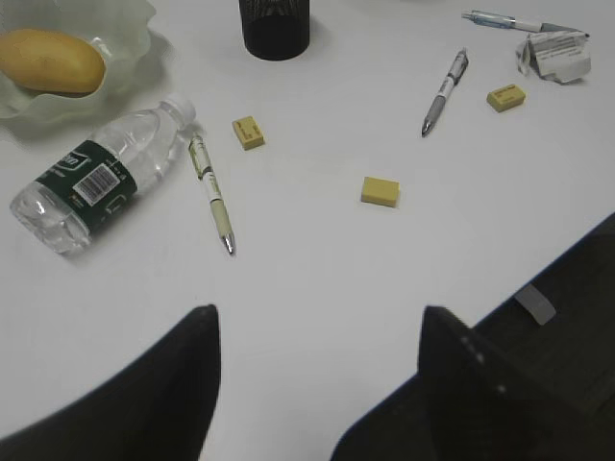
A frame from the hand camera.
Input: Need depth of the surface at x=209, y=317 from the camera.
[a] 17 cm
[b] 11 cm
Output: b
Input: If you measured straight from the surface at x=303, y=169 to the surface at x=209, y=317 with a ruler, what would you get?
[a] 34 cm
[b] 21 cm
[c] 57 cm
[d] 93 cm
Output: a
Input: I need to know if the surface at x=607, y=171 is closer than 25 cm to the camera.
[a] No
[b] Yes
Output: a
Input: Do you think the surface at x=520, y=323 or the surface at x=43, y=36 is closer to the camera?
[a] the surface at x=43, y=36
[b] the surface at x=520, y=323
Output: a
